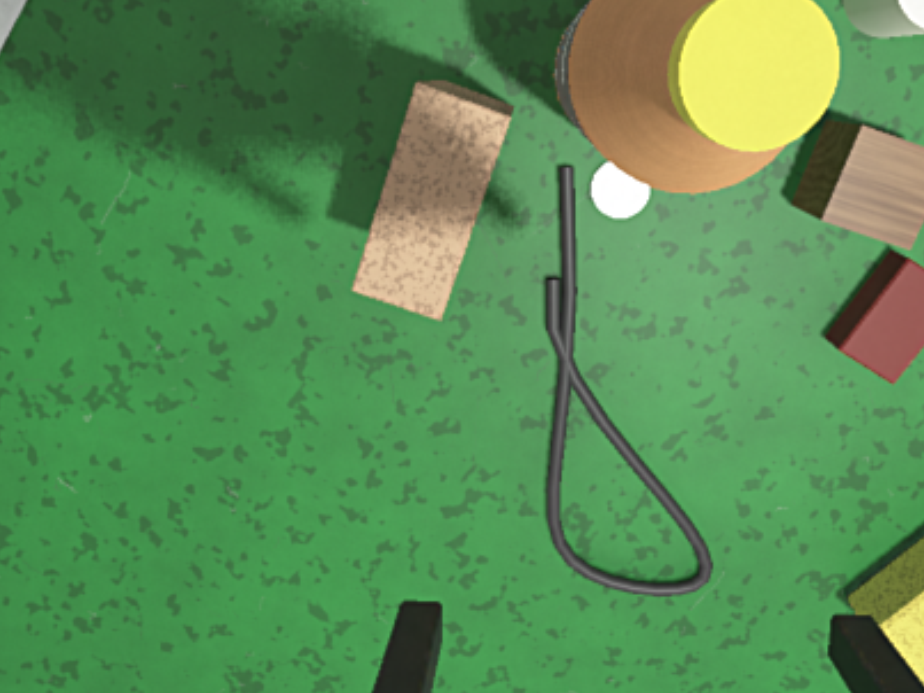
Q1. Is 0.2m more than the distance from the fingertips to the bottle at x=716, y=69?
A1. yes

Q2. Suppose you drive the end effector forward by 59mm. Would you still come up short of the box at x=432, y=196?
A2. yes

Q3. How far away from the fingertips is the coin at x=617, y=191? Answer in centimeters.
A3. That's about 24.3cm.

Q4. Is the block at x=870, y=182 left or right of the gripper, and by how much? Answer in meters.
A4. Roughly 0.114m to the right.

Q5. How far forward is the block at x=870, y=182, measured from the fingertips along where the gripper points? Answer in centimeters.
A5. Roughly 19.5cm ahead of the tips.

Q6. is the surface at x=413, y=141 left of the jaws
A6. yes

